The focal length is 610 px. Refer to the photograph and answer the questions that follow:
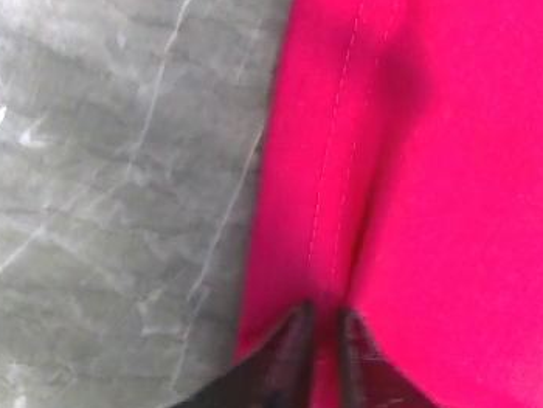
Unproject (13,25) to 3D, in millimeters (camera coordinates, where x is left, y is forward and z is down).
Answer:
(45, 115, -31)

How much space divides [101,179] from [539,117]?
4.14 inches

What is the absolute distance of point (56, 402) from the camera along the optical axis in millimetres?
146

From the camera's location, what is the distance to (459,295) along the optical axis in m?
0.163

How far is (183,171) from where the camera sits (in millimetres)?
132

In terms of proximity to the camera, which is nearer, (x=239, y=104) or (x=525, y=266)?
(x=239, y=104)

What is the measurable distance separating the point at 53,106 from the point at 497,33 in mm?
97

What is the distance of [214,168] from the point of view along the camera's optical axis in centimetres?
13.3

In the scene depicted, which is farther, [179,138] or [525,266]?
[525,266]

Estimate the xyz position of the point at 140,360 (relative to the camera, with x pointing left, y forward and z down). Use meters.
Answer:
(0.031, 0.147, 0.037)

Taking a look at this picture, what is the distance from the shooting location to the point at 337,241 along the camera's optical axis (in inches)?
5.81

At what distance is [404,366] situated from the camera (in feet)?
0.549

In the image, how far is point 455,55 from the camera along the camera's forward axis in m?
0.137

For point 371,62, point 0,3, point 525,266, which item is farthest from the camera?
point 525,266

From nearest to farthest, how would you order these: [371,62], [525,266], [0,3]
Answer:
[0,3] < [371,62] < [525,266]

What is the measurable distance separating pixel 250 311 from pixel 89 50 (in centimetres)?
6.8

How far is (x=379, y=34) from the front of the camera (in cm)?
13.2

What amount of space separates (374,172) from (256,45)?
4.1 centimetres

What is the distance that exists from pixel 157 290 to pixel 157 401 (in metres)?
0.032

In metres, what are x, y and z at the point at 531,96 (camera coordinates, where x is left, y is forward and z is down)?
(-0.064, 0.146, -0.027)

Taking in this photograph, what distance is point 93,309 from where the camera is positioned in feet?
0.456

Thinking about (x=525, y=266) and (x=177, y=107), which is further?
(x=525, y=266)

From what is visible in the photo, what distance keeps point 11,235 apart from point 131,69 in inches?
1.62
